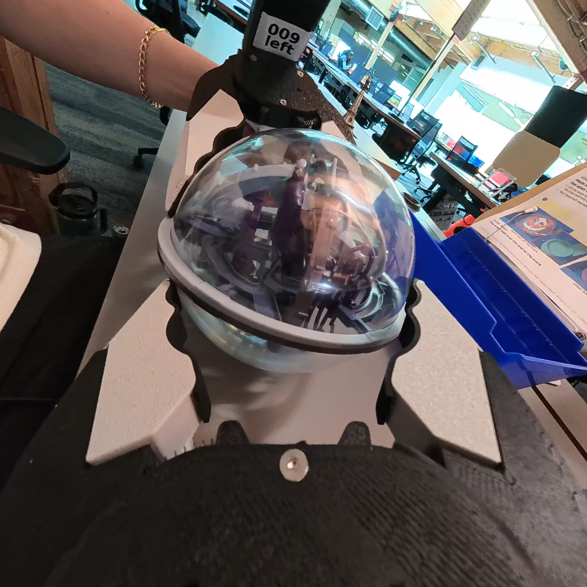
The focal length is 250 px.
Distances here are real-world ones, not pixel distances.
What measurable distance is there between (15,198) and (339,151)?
102.9 centimetres

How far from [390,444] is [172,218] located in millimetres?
241

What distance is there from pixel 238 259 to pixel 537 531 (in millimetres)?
110

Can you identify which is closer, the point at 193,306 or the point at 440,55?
the point at 193,306

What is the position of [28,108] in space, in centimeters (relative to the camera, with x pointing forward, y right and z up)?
(59.5, -64.1, 44.7)

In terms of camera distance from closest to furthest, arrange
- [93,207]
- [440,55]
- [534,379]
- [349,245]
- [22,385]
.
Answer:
[349,245] < [22,385] < [534,379] < [93,207] < [440,55]

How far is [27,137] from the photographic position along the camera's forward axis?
285mm

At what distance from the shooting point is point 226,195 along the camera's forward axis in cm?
11.5

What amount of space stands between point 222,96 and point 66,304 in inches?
8.90

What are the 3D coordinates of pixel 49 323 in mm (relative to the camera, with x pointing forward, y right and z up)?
(213, -210, -26)

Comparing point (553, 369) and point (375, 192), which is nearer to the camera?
point (375, 192)

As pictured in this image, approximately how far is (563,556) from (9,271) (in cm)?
35.7

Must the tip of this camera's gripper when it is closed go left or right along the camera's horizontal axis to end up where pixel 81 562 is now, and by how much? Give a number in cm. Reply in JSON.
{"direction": "left", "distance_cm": 3.3}

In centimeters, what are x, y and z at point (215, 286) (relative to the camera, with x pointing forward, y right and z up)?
(10.6, -3.4, 0.3)

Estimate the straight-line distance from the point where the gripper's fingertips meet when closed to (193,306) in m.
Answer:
0.062

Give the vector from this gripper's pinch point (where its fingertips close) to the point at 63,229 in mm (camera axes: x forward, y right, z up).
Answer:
(632, -734, 190)

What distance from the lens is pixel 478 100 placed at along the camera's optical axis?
4.889m

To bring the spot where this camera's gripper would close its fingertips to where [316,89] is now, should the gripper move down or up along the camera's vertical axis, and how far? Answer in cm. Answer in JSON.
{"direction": "up", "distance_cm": 15.9}

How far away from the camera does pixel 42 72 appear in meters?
0.624

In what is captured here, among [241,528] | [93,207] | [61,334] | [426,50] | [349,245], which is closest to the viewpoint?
[241,528]

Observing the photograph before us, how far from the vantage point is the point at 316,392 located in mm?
211

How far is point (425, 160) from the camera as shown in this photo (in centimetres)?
484.3

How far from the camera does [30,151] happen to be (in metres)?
0.278

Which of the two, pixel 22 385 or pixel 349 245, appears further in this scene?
pixel 22 385

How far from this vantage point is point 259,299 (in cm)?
10.4

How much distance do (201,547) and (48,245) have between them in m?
0.347

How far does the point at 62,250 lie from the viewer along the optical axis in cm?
26.4
